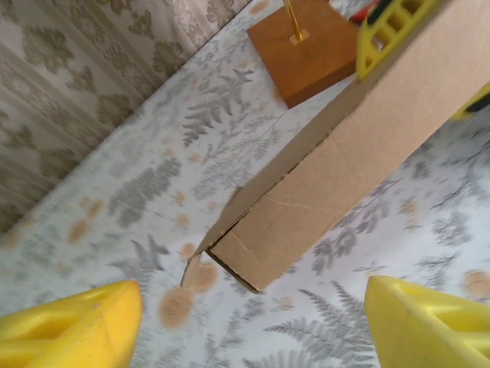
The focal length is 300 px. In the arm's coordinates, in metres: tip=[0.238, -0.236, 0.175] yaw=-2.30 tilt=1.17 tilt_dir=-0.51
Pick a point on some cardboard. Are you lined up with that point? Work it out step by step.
Cardboard: pixel (361, 137)
Spot straight below the gripper: (357, 359)
Error right in the picture ≈ 0.046 m
Error up in the picture ≈ 0.068 m
Picture right, in the arm's axes = (cos(yaw), sin(yaw)) = (cos(-2.30), sin(-2.30)) = (-0.666, -0.746)
Picture up, in the arm's axes = (-sin(yaw), cos(yaw)) = (0.746, -0.666)
Move = error right * picture right + error up * picture up = 0.046 * (-0.666, -0.746) + 0.068 * (0.746, -0.666) = (0.020, -0.080) m
New position = tip + move = (0.238, -0.236) + (0.020, -0.080) = (0.258, -0.316) m
Length of the move = sqrt(0.020^2 + (-0.080)^2) = 0.082 m
Lined up (within 0.02 m)? 0.082 >= 0.02, so no
